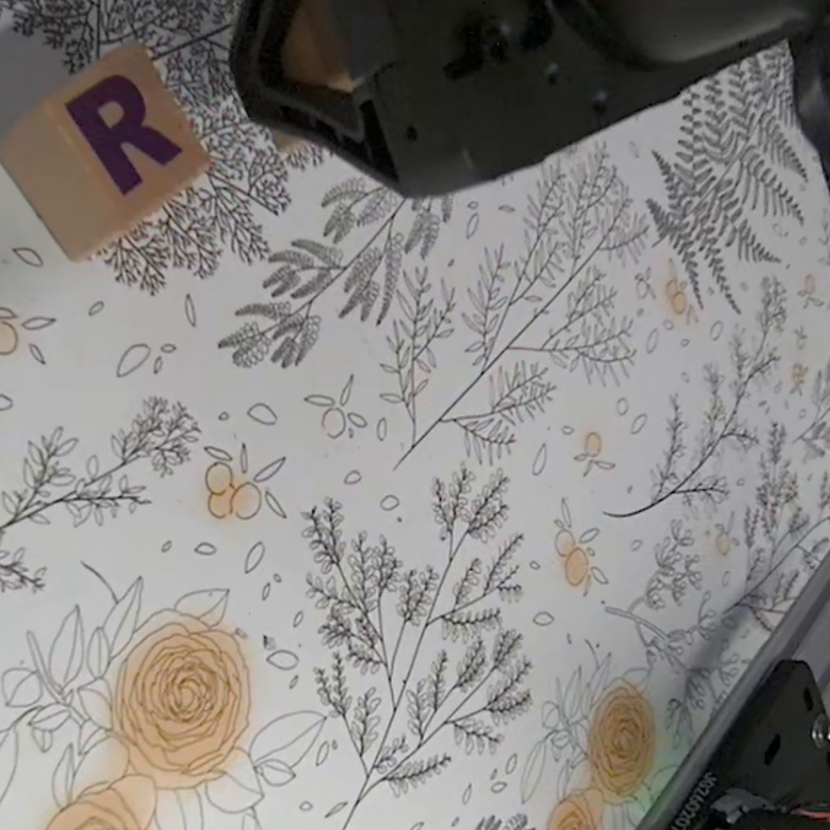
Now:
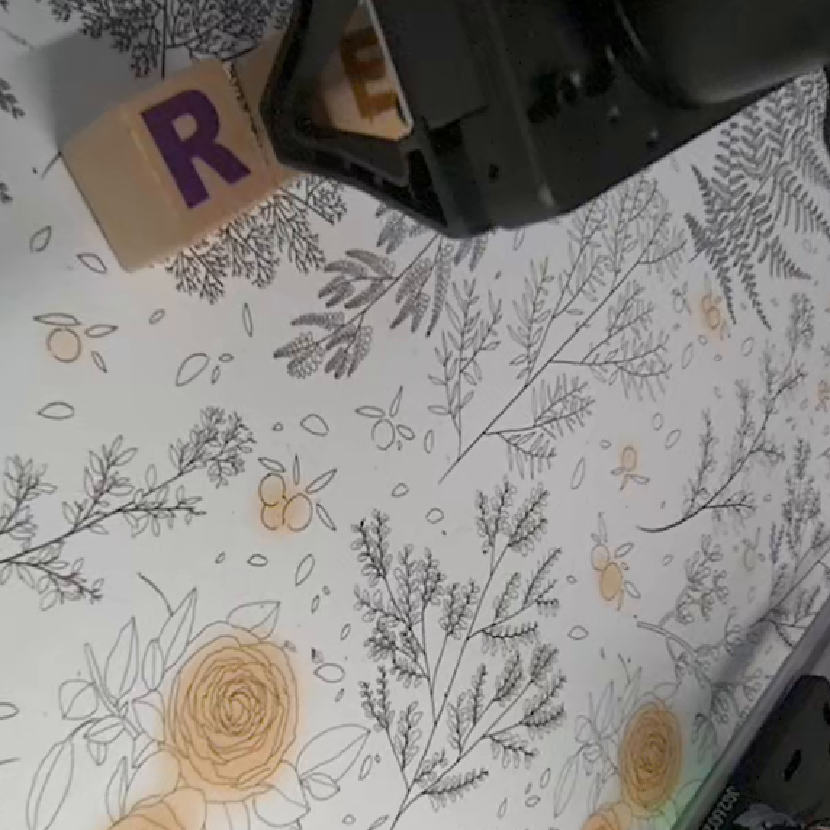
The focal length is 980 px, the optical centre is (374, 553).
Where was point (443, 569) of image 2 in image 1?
[399, 556]
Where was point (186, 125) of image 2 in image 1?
[112, 112]
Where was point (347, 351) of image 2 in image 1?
[294, 341]
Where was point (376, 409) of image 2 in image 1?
[326, 398]
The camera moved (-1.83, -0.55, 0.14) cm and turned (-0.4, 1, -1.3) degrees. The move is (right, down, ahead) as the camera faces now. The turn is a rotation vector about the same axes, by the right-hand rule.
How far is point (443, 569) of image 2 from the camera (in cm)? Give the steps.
In image 1: (399, 556)
Lens distortion: small
With the camera's turn undone = (399, 556) rotated by (0.4, -1, 1.3) degrees = (382, 550)
Shift in x = 382 - 443 = -61 px
Pixels from centre = 382 - 374 = 8 px
Depth = (focal length * move right - pixels from centre * move ahead) / shift = (980 * (-1.83) - 8 * 0.14) / (-61) = (-1793.4 - 1.12) / (-61) = -1794.52 / (-61) = 29.4 cm
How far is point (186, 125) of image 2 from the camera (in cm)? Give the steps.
In image 1: (112, 112)
Lens distortion: small, but non-square pixels can throw off triangulation
Depth by eye ≈ 20.7 cm
